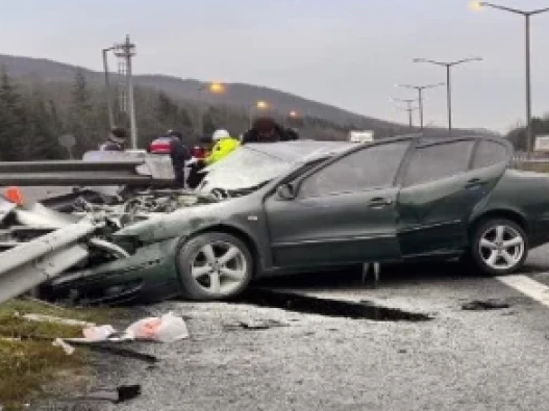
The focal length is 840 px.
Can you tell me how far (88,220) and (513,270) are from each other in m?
4.14

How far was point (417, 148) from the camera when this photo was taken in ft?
27.1

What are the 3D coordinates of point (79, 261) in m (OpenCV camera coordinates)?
(-1.46, 0.42, 6.55)

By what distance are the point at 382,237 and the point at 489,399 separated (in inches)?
144

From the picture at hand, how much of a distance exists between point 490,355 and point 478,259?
321 centimetres

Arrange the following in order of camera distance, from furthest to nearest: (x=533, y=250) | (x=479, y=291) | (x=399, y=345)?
(x=533, y=250) → (x=479, y=291) → (x=399, y=345)

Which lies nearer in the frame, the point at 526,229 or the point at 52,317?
the point at 52,317

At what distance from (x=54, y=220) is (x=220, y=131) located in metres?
6.29

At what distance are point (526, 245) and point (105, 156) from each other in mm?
8463

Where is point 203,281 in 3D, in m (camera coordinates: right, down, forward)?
(-0.59, 0.65, 7.29)

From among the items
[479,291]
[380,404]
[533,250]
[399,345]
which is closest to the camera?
[380,404]

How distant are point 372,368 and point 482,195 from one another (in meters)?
3.81

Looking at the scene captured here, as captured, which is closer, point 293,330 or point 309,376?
point 309,376

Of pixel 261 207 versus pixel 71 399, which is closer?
pixel 71 399

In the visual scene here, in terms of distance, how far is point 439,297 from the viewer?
724 centimetres

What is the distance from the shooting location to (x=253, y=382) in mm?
4640

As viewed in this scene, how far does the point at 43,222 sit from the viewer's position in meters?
7.29

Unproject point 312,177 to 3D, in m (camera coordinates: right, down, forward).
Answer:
(0.36, -0.26, 7.88)

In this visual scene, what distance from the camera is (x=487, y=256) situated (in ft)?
27.1

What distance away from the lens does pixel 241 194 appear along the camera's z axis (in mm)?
7916

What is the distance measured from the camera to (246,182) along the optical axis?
8.50 metres

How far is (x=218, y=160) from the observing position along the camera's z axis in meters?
10.7

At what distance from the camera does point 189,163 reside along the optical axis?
14.4m
